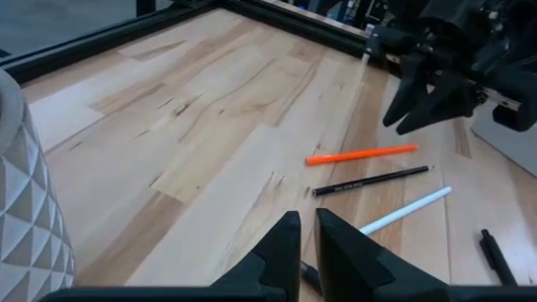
> Ignoring left-right and up-down, how far ahead of the fingers along the gripper's pointing direction is the orange pencil seen at (317, 159)? Answer in centimetres. No need to be exact.
approx. 22cm
> Ignoring left-right and up-down, how far ahead of the fingers along the gripper's pointing direction is the white pencil seen at (405, 210)? Answer in centimetres. No need to be exact.
approx. 18cm
> Ignoring left-right and up-down, how far ahead of the fingers along the gripper's pointing direction is the black pen seen at (497, 263)? Answer in centimetres. No need to be exact.
approx. 14cm
> In end-effector terms, how much left/right and up/down until the tool tip points at the white faceted pot seen at (14, 252)? Answer in centimetres. No need to be exact.
left by 11cm, down by 1cm
